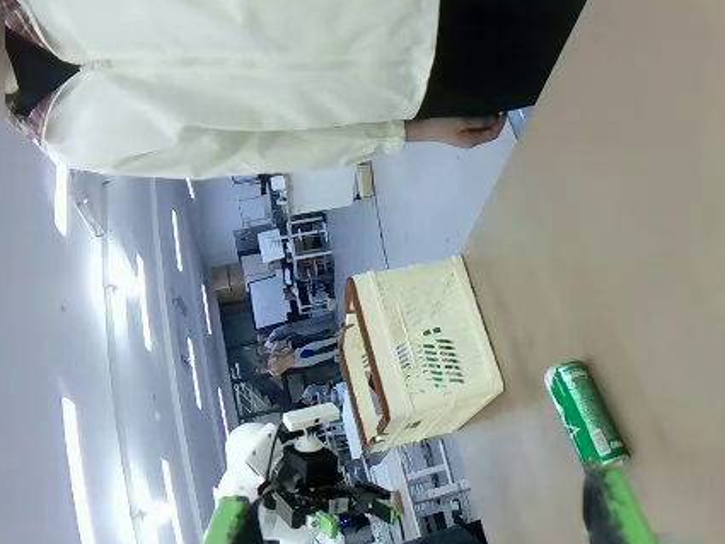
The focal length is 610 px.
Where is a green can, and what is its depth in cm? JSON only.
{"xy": [584, 413], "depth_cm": 68.4}
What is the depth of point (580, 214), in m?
0.66
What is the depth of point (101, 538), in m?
3.08
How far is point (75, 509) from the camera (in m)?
2.89
